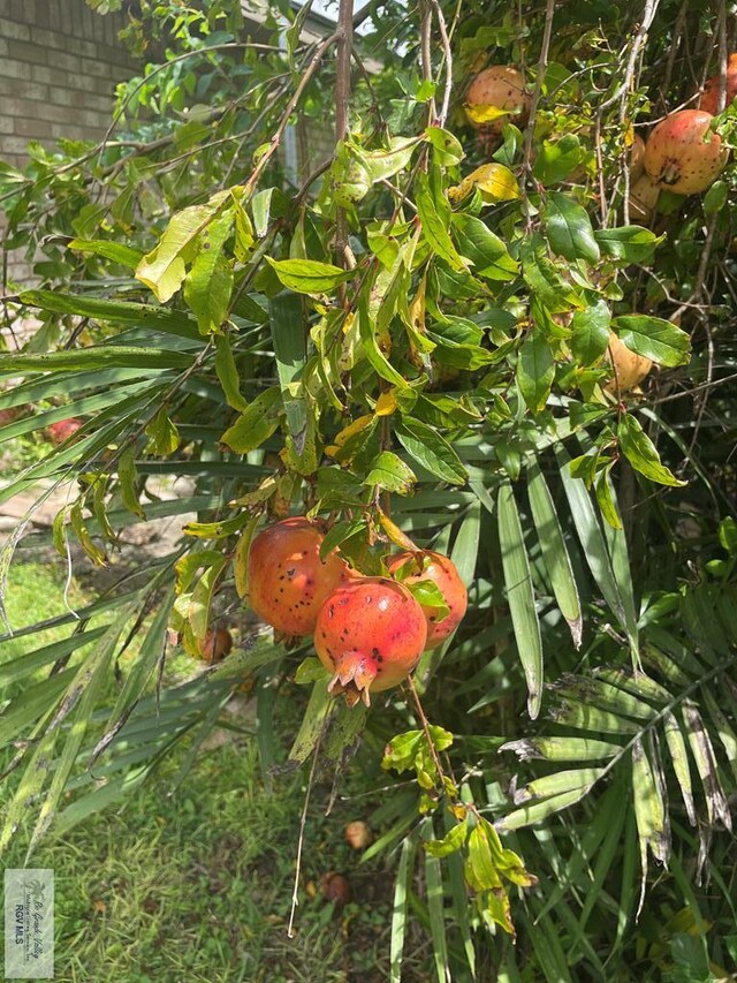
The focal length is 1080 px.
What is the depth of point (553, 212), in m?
0.77
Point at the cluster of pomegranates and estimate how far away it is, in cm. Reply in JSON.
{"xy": [350, 606], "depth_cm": 73.9}
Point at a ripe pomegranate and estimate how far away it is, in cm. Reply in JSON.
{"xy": [370, 636], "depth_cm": 73.1}
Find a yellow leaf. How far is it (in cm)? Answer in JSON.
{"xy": [487, 184], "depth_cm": 81.0}
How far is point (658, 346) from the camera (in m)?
0.82
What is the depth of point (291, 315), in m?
0.89
